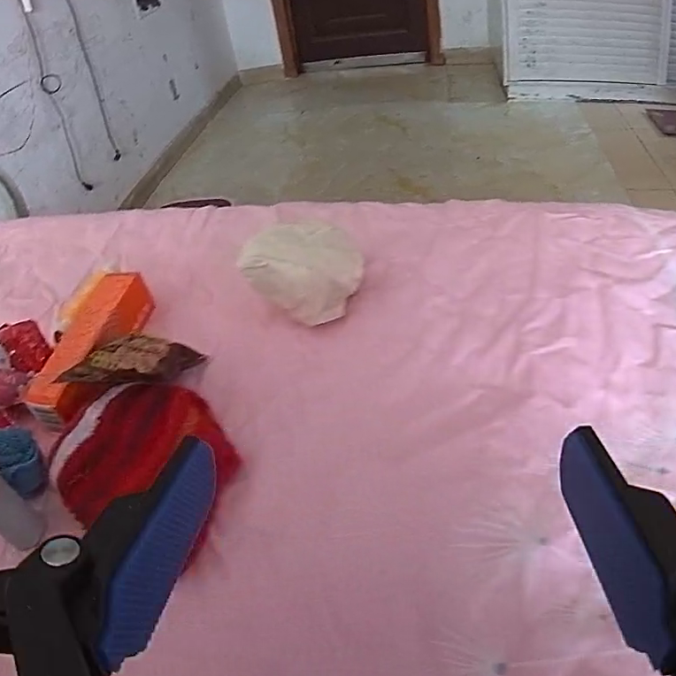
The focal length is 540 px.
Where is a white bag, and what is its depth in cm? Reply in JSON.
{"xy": [308, 267], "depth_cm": 23.6}
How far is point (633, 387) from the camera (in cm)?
19.8
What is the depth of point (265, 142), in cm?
224.0
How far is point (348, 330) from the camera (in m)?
0.245
